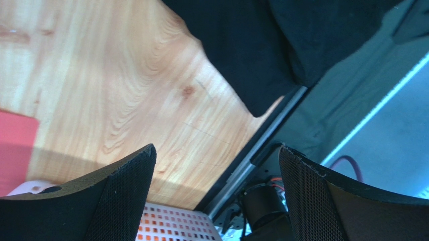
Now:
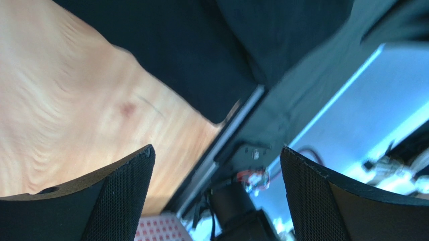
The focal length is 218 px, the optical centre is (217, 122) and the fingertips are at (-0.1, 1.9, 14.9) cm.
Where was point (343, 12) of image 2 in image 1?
[374, 22]
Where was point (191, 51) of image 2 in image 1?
[244, 45]
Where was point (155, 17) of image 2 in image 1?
[222, 16]
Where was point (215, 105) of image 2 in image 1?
[258, 97]
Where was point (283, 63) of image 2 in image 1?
[319, 63]
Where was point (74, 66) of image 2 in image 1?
[160, 50]
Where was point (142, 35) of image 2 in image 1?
[211, 29]
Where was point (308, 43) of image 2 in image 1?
[341, 48]
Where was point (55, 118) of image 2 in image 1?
[136, 90]
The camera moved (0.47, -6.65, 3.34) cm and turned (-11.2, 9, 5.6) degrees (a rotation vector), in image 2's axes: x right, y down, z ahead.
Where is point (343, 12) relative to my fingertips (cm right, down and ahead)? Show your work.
Same point in image 1: (374, 22)
Lens distortion: small
Corrected for the turn = (374, 22) rotated by (11.2, -9, -5.6) degrees = (329, -37)
Shift in y = -37 - 12 = -49 px
Pixels from centre = -37 - 122 = -159 px
Depth = (focal length × move down - pixels from centre × move ahead) / shift = (218 × (-6.65) - (-159) × 3.34) / (-49) = (-1449.7 - (-531.06)) / (-49) = -918.64 / (-49) = 18.7 cm
Right of the camera ≈ 10.9 cm
Down from the camera ≈ -9.5 cm
From the fingertips = (right, down, depth) - fingertips = (10.9, -9.5, 18.7) - (-0.1, 1.9, 14.9) = (11.0, -11.4, 3.8) cm
Would the fingertips close on that exact spot? no
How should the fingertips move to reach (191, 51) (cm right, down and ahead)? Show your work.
Same point in image 1: (244, 45)
Lens distortion: small
Corrected for the turn = (244, 45) rotated by (11.2, -9, -5.6) degrees = (200, -8)
Shift in y = -8 - 51 = -59 px
Pixels from centre = -8 - 122 = -130 px
Depth = (focal length × move down - pixels from centre × move ahead) / shift = (218 × (-6.65) - (-130) × 3.34) / (-59) = (-1449.7 - (-434.2)) / (-59) = -1015.5 / (-59) = 17.2 cm
Right of the camera = (x - centre x) × depth / focal length = (191 - 217) × 17.2 / 218 = -2.1 cm
Down from the camera = (y - centre y) × depth / focal length = (51 - 122) × 17.2 / 218 = -5.6 cm
From the fingertips = (right, down, depth) - fingertips = (-2.1, -5.6, 17.2) - (-0.1, 1.9, 14.9) = (-2.0, -7.5, 2.3) cm
Would the fingertips close on that exact spot? no
